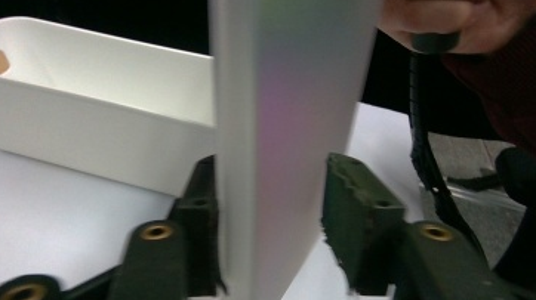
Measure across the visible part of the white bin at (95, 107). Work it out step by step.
Real span ≈ 12.5 cm
Edge pixels: (60, 164), (89, 31)
Apparent span = √((89 − 60)² + (164 − 31)²) = 136 px
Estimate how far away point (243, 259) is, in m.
0.096
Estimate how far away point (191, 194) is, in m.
0.083
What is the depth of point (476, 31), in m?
0.168
